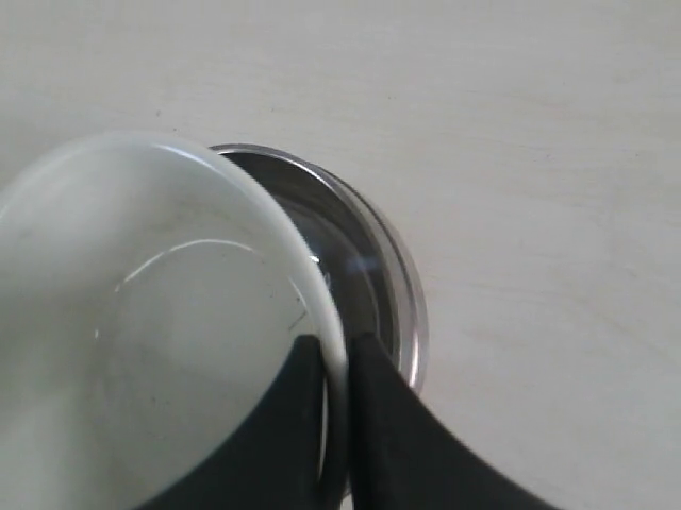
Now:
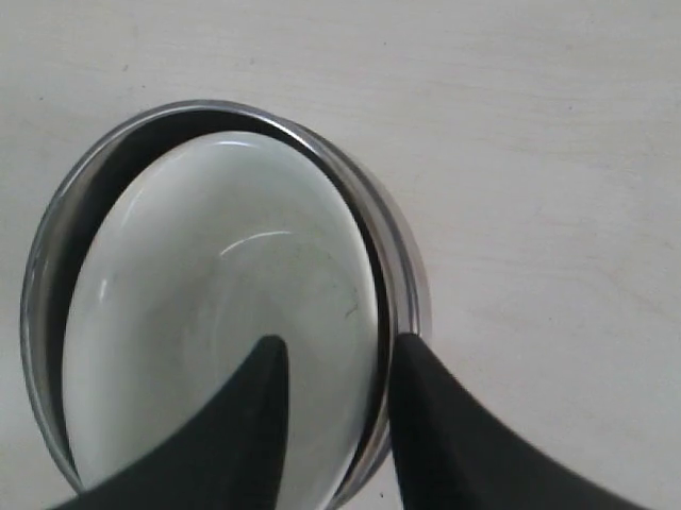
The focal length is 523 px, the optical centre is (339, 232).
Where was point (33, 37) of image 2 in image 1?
[74, 83]
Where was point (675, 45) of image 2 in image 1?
[637, 105]
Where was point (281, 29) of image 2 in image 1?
[299, 82]
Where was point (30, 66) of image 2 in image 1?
[70, 108]
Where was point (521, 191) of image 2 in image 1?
[508, 226]
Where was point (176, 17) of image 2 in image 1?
[206, 69]
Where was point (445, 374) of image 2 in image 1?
on the gripper
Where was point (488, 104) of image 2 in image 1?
[479, 151]
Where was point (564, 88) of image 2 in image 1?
[544, 139]
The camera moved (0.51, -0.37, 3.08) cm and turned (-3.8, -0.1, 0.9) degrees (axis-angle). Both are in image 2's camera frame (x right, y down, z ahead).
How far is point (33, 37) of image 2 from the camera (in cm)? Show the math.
In image 1: (74, 83)
Lens distortion: small
With the camera's turn undone = (74, 83) rotated by (3.8, 0.1, -0.9) degrees = (67, 49)
Disparity in x = 67 - 33 = 34 px
Pixels from centre = 67 - 339 = -272 px
Depth = (focal length * move right - pixels from centre * move ahead) / disparity = (523 * 0.51 - (-272) * 3.08) / 34 = (266.73 - (-837.76)) / 34 = 1104.49 / 34 = 32.5 cm
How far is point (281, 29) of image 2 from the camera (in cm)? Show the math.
In image 1: (299, 82)
Lens distortion: small
With the camera's turn undone = (299, 82) rotated by (3.8, 0.1, -0.9) degrees = (296, 44)
Disparity in x = 296 - 281 = 15 px
Pixels from centre = 296 - 339 = -43 px
Depth = (focal length * move right - pixels from centre * move ahead) / disparity = (523 * 0.51 - (-43) * 3.08) / 15 = (266.73 - (-132.44)) / 15 = 399.17 / 15 = 26.6 cm
